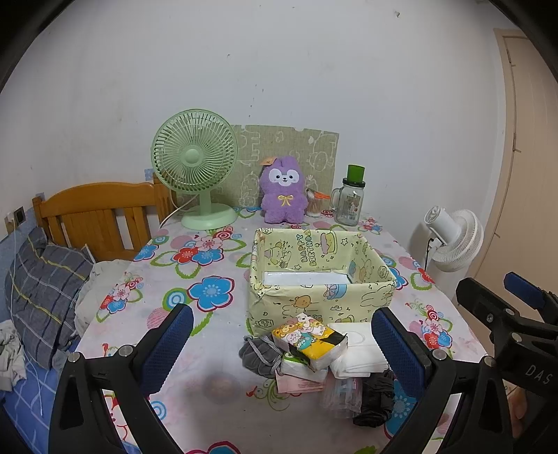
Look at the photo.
> Which would need the larger protective sleeve, the colourful tissue pack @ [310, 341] or the purple plush?
the purple plush
> If each half of the frame held a separate inventory, which half's inventory, left or right, would contain the green desk fan?
left
> If only the left half of the picture were kept, would the part of the white cloth @ [105, 275] be cropped out?
no
> In a depth map coloured red for near and blue for far, would the green desk fan be bluer than the colourful tissue pack?
yes
> Using column numbers that increase to the right, is the column of the purple plush the smaller number compared with the green desk fan?
no
> If a torch held at the camera lights two identical objects, which ends up lit more weakly, the green desk fan or the colourful tissue pack?
the green desk fan
